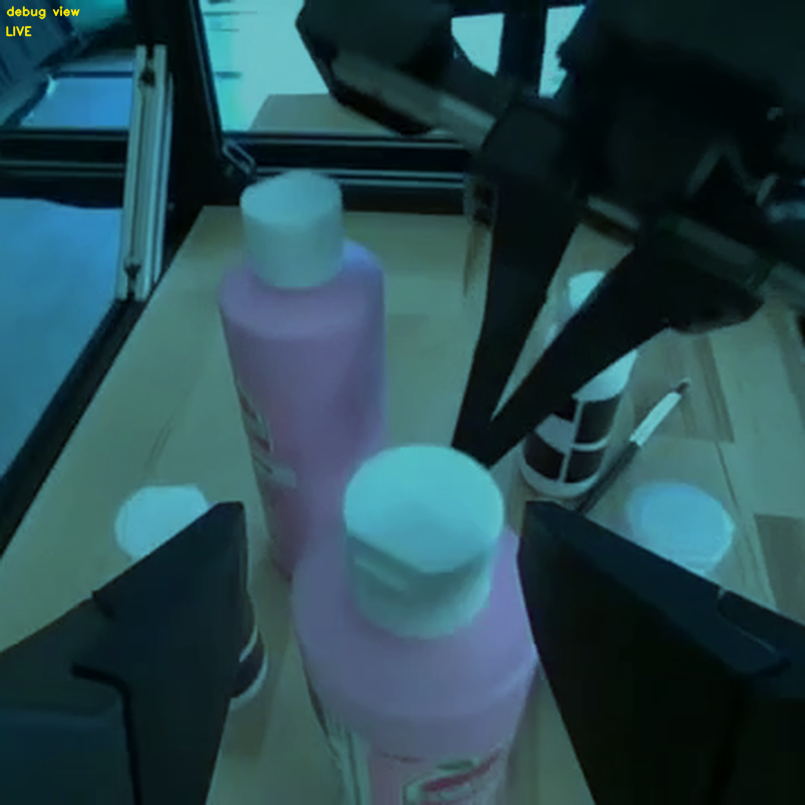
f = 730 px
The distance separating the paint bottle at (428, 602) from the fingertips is 2.0 cm.
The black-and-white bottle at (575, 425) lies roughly 19.6 cm from the fingertips.
